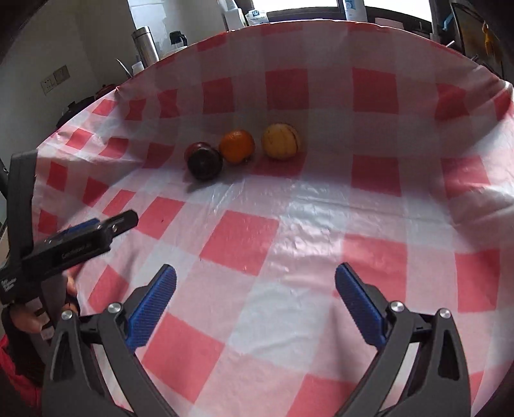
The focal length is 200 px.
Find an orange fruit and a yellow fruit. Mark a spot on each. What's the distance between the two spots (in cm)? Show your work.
Orange fruit: pixel (236, 147), depth ≈ 22.2 cm
Yellow fruit: pixel (281, 138), depth ≈ 21.0 cm
Gap in the image plane ≈ 5.1 cm
Depth gap = 22.2 − 21.0 = 1.2 cm
Straight-line distance = √(gap in the image plane² + depth gap²) = √(5.1² + 1.2²) = 5.2 cm
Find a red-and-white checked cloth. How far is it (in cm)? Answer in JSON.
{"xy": [400, 186], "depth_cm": 16.8}
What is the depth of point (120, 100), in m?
0.351
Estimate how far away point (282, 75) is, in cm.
21.1
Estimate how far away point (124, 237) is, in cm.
20.5
